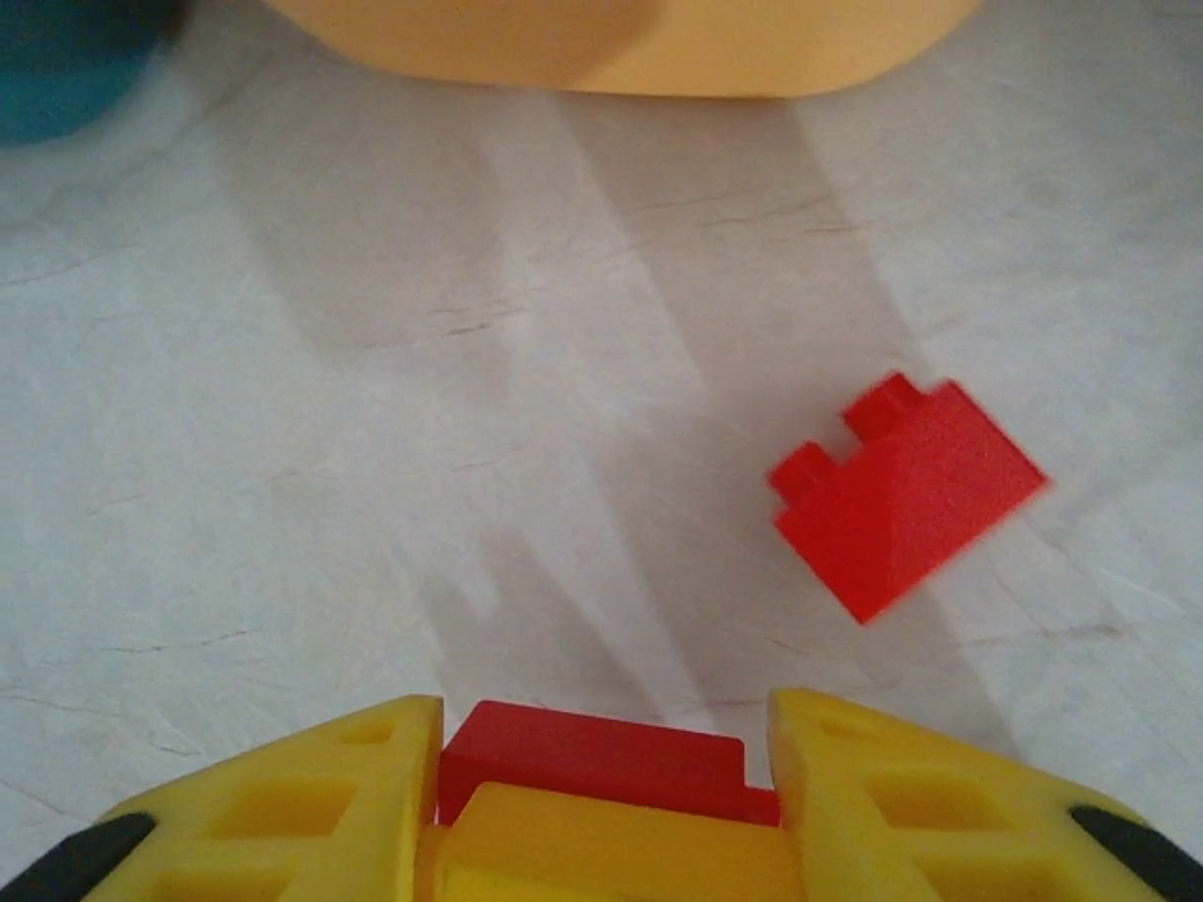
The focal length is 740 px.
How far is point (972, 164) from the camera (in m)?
0.127
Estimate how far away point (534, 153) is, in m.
0.145
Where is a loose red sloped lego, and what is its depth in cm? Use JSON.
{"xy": [906, 493], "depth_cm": 10.1}
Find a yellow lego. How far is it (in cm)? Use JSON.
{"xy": [602, 850], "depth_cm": 7.3}
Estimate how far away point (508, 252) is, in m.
0.146
